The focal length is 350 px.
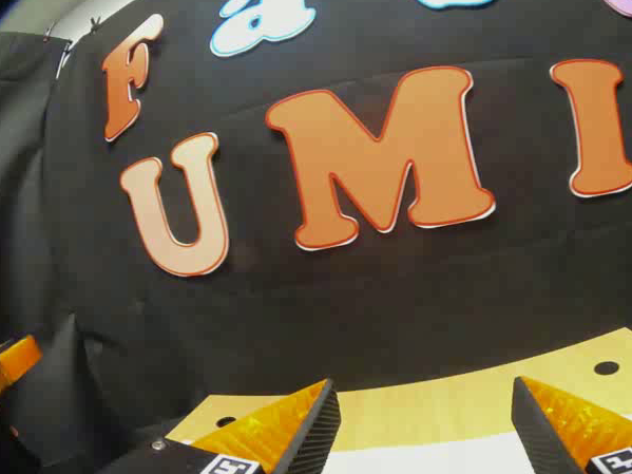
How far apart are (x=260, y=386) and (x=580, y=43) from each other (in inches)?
43.59

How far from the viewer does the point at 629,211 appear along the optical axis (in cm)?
46.3

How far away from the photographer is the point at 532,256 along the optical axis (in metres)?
0.533

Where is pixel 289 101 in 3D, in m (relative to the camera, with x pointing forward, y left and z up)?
(0.552, 0.059, 0.263)

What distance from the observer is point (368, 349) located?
64.9cm

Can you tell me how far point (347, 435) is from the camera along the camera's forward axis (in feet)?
1.773

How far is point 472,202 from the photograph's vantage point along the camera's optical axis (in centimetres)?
52.7

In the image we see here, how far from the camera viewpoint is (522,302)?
56.2 cm

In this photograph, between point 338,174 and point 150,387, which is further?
point 150,387

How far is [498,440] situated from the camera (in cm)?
37.6

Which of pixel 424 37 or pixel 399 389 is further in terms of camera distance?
pixel 399 389

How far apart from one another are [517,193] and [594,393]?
0.450m

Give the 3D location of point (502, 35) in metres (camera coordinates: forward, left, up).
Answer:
(0.443, -0.303, 0.427)

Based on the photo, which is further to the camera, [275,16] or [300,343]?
[300,343]

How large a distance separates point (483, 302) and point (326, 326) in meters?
0.314

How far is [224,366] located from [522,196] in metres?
0.764

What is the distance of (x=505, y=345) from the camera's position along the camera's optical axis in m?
0.595

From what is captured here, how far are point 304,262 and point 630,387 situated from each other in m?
0.668

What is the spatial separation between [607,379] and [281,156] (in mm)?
774

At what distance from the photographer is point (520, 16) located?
423 millimetres

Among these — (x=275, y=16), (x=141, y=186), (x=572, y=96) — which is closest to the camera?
(x=572, y=96)

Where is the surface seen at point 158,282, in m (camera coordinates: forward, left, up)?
(0.707, 0.366, -0.111)

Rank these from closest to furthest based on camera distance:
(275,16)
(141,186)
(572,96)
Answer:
(572,96) → (275,16) → (141,186)
